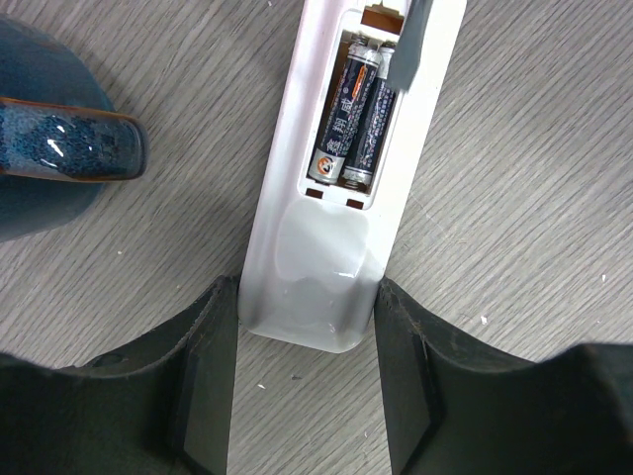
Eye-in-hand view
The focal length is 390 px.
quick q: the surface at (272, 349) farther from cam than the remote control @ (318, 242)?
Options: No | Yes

Yes

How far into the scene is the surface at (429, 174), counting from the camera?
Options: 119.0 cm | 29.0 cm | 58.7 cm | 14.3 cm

14.3 cm

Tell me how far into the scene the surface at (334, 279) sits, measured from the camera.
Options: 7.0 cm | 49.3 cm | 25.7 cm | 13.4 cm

13.4 cm

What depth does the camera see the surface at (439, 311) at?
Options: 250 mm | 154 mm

154 mm

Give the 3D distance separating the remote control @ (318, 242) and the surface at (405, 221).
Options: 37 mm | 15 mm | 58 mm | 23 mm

37 mm

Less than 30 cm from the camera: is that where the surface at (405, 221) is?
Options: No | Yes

Yes

